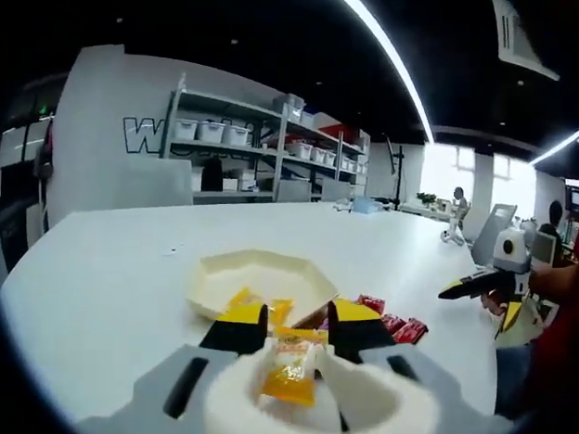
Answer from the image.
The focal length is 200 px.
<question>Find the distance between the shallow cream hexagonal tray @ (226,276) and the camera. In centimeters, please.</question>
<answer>approximately 30.3 cm</answer>
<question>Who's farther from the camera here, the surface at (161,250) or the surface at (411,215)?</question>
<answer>the surface at (411,215)</answer>
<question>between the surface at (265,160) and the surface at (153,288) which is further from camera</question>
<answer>the surface at (265,160)</answer>
